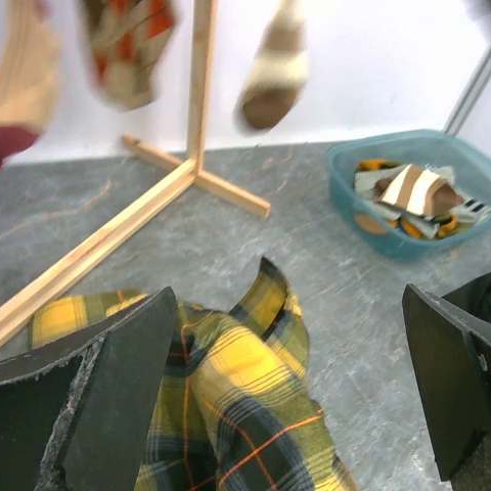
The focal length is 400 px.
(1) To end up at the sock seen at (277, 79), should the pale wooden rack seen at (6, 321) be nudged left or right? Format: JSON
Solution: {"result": "right"}
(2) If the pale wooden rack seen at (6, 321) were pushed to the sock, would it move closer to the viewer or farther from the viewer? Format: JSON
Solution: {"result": "closer"}
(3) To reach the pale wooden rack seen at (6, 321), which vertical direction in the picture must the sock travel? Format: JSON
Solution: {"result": "down"}
